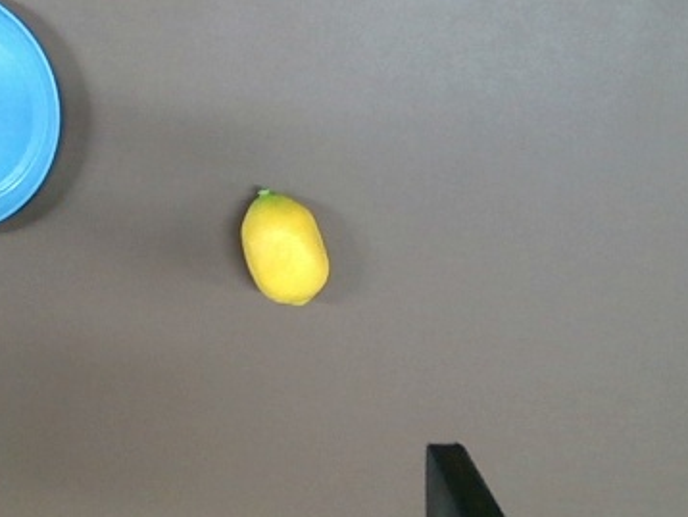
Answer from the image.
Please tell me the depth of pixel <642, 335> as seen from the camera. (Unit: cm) ~63.8 cm.
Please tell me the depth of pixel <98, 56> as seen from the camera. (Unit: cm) ~56.0 cm.
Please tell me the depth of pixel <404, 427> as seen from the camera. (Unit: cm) ~65.2 cm.
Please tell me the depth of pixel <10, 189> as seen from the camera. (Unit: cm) ~57.0 cm.
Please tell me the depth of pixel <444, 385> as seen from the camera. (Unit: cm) ~64.3 cm.
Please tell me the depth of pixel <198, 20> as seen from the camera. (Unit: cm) ~55.6 cm.
